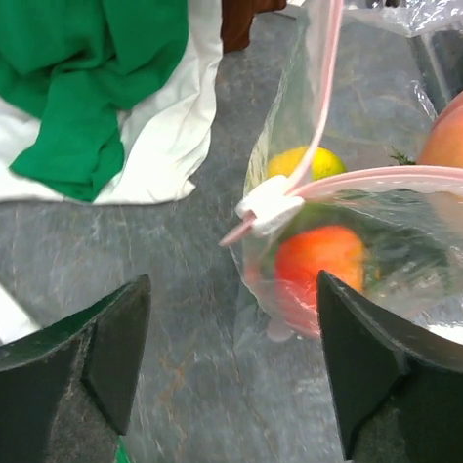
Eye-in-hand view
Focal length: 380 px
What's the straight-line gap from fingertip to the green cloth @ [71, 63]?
about 384 mm
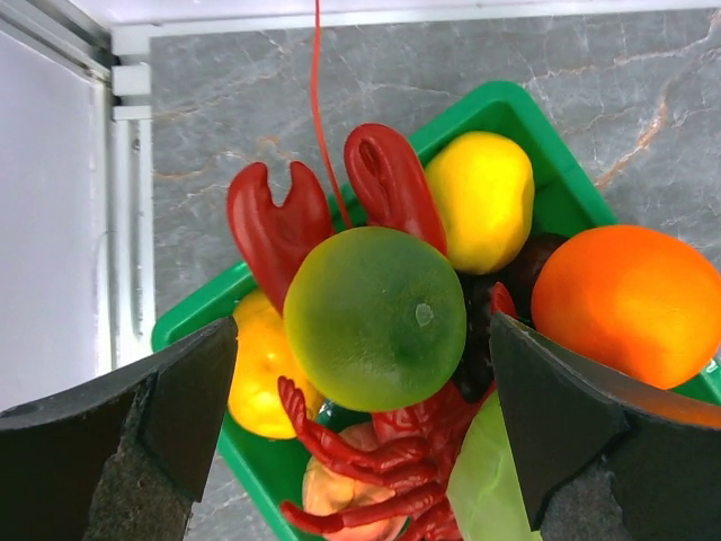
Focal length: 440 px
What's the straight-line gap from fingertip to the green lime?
about 8 mm
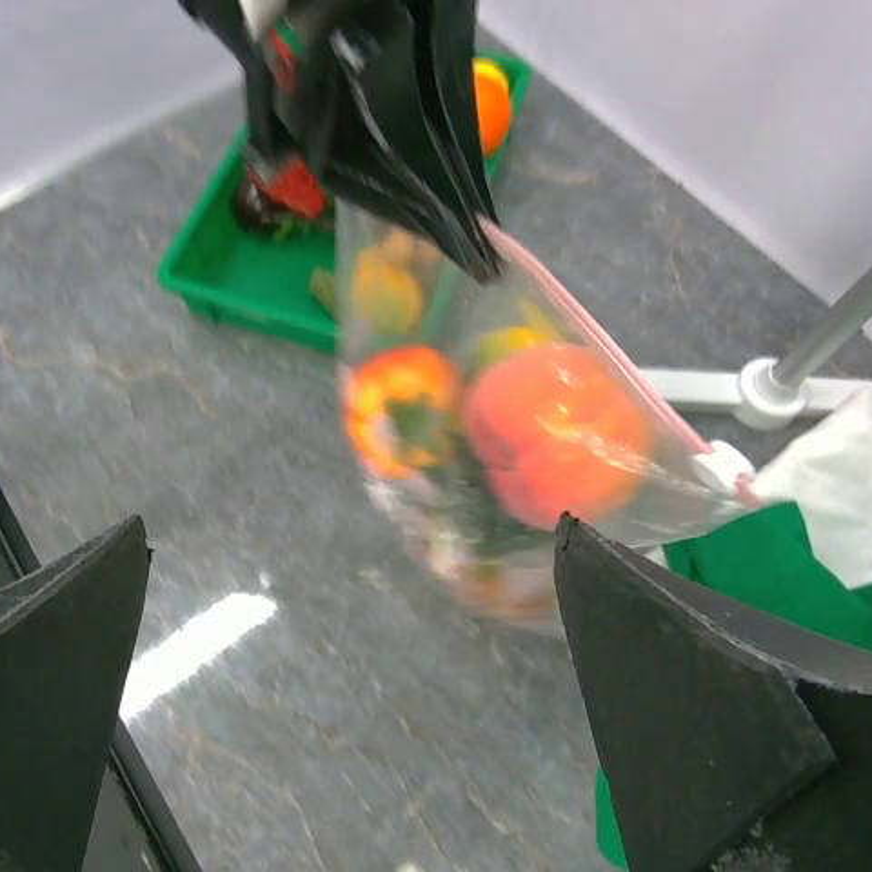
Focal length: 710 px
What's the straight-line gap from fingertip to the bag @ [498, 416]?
about 169 mm
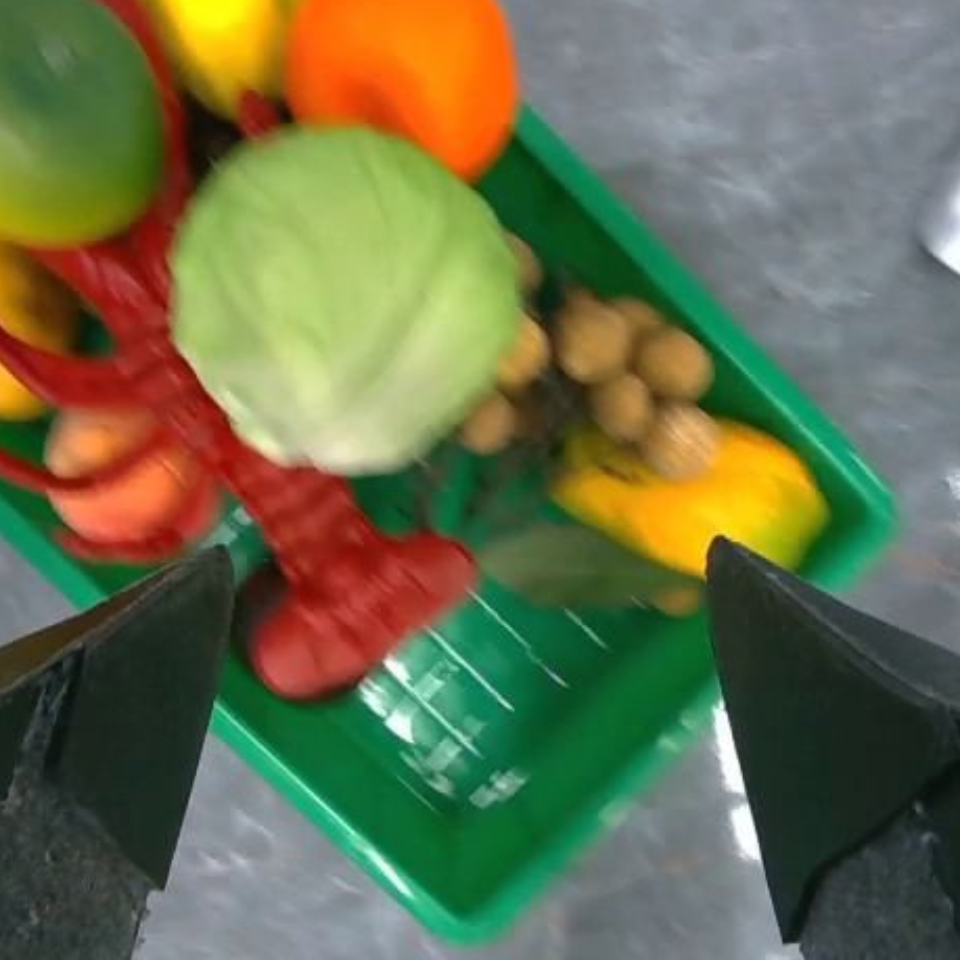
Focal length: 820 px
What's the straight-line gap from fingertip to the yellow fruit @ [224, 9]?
about 234 mm
